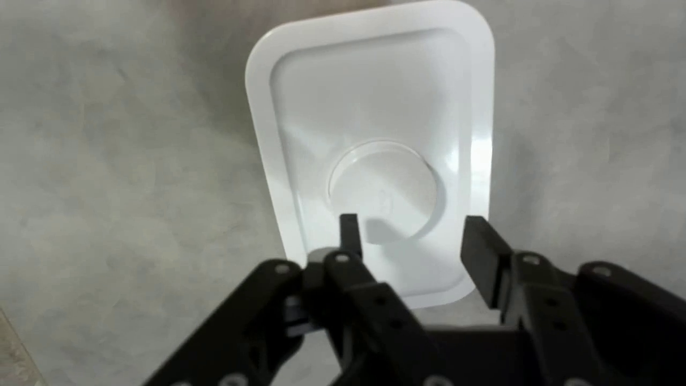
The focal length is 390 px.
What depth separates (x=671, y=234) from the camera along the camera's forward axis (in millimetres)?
409

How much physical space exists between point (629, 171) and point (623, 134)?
0.04 m

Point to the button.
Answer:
(382, 187)

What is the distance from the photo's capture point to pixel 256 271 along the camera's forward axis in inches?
4.54

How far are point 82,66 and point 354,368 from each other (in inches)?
13.53

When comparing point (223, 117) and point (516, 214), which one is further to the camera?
point (516, 214)

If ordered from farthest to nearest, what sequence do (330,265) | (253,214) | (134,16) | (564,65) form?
(253,214)
(564,65)
(134,16)
(330,265)

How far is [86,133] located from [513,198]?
394 mm

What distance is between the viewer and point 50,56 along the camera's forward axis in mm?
312

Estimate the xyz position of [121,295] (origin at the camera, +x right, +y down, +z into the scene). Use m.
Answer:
(-0.242, 0.108, 0.426)

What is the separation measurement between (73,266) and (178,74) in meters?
0.24

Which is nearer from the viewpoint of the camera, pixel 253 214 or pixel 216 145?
pixel 216 145

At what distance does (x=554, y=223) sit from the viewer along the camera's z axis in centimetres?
39.7

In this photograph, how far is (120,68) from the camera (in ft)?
1.04

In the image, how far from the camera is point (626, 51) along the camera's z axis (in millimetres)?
321

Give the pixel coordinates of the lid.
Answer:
(375, 97)

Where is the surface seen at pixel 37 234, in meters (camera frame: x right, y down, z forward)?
(-0.303, 0.039, 0.388)

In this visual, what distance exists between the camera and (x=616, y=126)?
35.1 centimetres

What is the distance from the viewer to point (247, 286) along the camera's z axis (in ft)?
0.36
